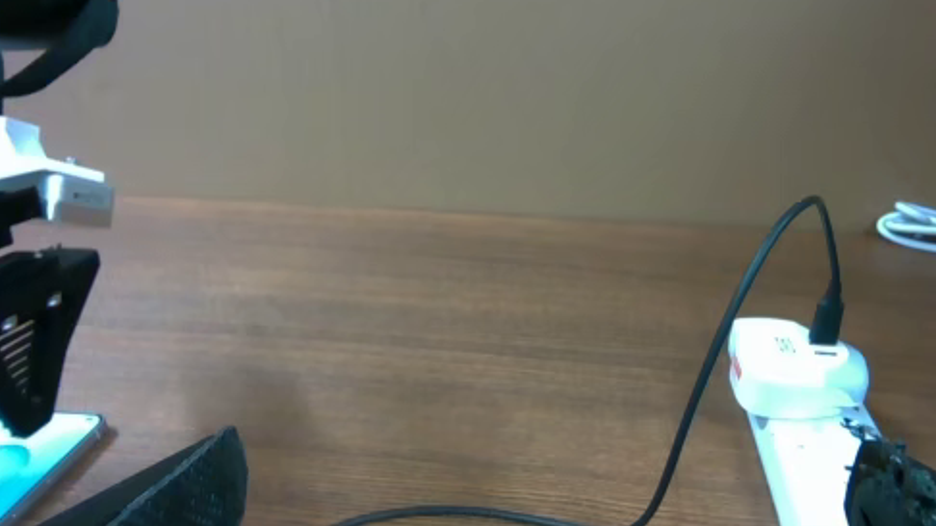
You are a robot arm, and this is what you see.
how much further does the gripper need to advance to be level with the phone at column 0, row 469 16.3 centimetres forward.
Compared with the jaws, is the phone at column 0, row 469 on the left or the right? I'm going with left.
